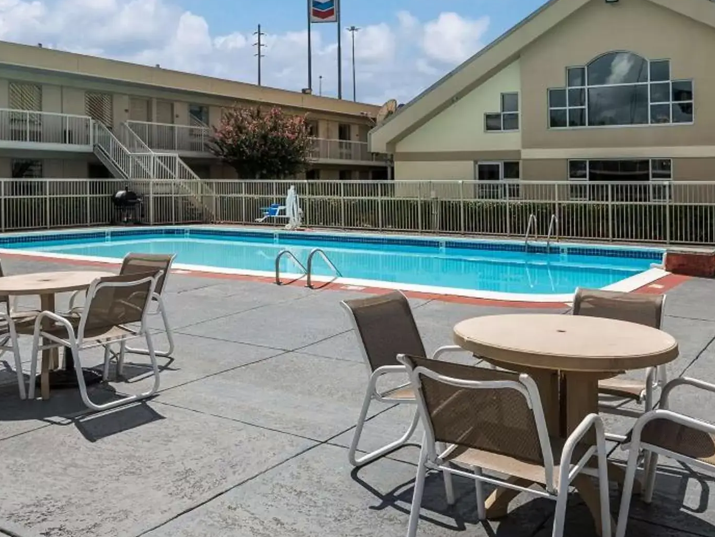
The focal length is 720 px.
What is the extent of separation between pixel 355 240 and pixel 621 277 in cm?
946

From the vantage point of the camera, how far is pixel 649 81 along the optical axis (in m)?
23.6

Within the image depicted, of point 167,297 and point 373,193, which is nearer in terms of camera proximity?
point 167,297

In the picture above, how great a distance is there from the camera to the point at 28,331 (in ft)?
20.2

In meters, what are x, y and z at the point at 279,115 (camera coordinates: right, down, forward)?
(-3.56, -7.30, 34.17)

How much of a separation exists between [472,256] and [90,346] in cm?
1310

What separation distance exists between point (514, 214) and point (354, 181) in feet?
28.4

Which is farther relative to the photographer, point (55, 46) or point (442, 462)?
point (55, 46)

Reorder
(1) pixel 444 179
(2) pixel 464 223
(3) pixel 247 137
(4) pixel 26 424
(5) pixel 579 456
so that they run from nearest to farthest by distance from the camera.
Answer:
(5) pixel 579 456
(4) pixel 26 424
(2) pixel 464 223
(1) pixel 444 179
(3) pixel 247 137

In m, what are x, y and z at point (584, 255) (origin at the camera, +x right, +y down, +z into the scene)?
(5.84, -0.36, 17.99)

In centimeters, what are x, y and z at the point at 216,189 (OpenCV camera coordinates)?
(-536, -318, 2868)

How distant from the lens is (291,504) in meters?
3.88

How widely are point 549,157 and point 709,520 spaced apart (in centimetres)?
2333

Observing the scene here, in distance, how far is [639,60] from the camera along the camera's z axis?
2367cm

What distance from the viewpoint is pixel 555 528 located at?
2683mm

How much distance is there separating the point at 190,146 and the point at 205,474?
32638mm

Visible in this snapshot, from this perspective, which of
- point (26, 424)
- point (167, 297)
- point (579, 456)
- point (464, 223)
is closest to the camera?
point (579, 456)

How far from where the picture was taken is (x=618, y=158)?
2445 cm

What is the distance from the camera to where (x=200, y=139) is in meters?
36.0

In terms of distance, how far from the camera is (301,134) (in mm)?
34708

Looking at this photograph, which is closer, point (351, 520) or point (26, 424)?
point (351, 520)

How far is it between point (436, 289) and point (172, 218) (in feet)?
65.9

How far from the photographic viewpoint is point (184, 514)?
3.82 meters
